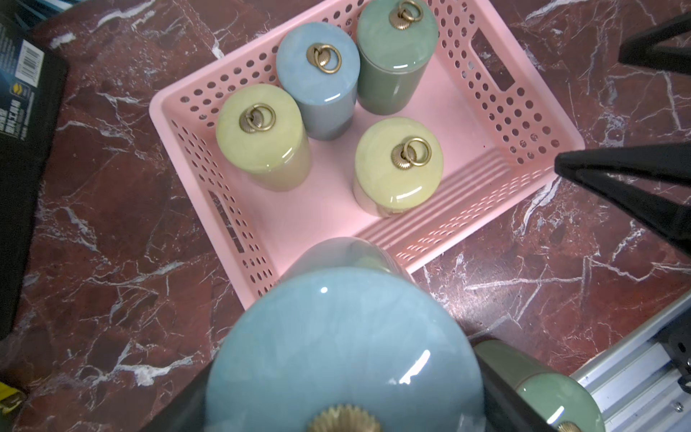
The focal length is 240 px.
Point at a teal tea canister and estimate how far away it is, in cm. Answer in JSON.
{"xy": [397, 26], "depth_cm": 22.4}
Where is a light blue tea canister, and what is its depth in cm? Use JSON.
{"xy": [346, 350], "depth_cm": 6.1}
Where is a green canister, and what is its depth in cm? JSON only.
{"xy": [558, 398], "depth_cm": 19.4}
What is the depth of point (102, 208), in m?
0.299
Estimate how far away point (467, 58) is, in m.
0.282
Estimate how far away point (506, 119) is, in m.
0.280
